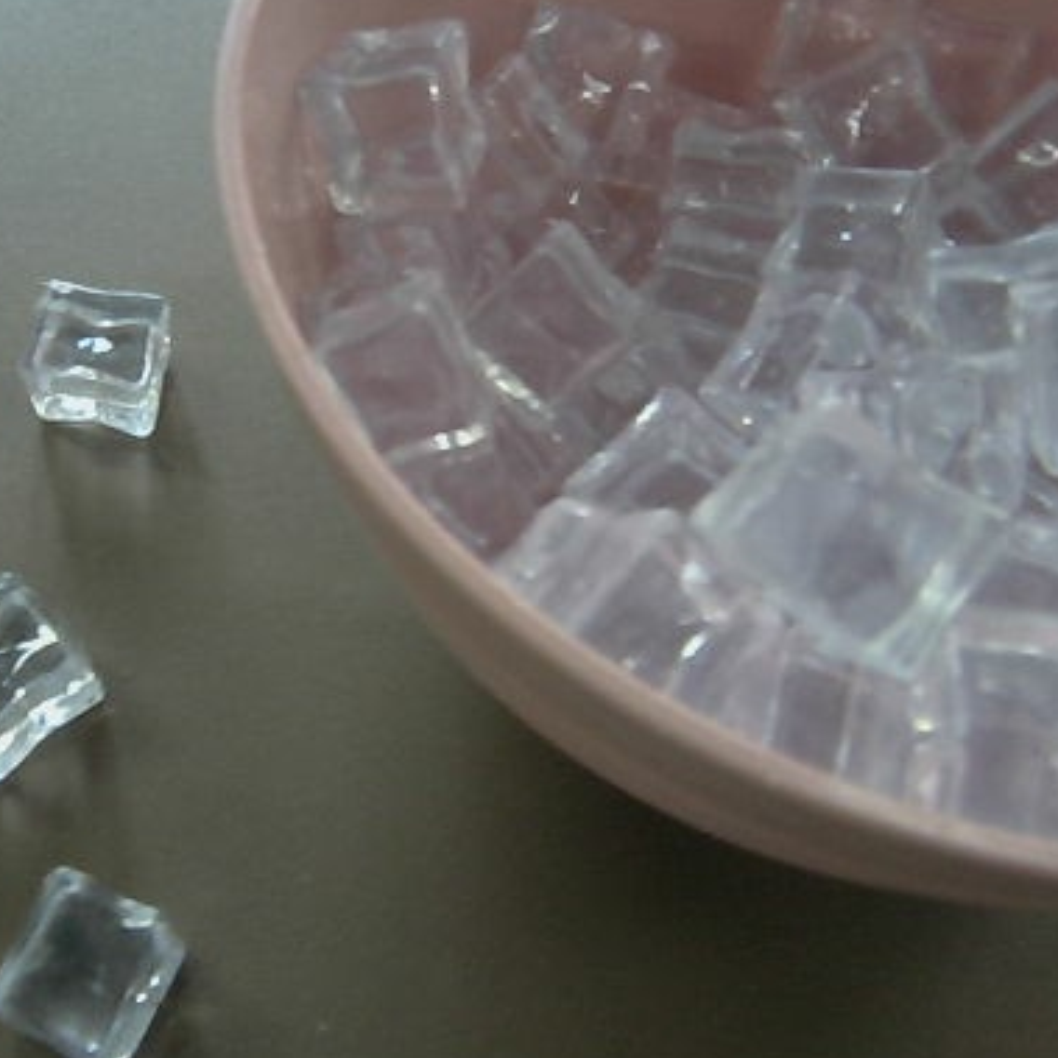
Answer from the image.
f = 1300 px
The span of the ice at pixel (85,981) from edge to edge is 0.024 m.
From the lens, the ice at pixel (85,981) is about 0.197 m away.
